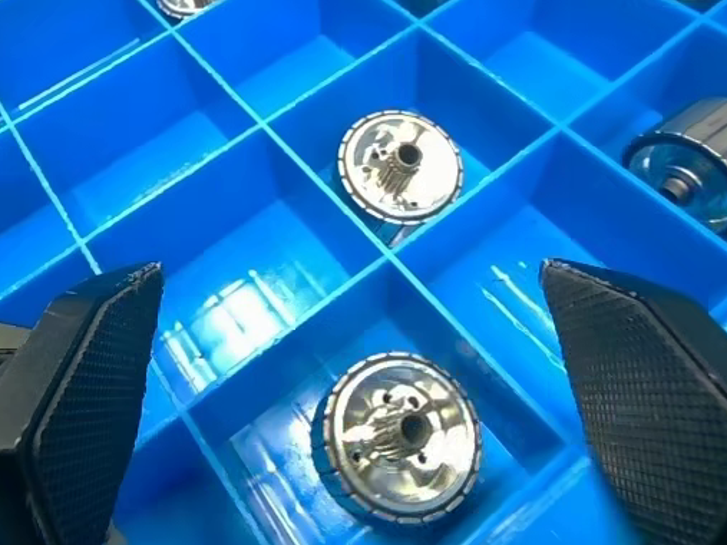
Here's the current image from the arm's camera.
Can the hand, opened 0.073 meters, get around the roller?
yes
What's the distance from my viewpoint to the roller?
0.117 meters
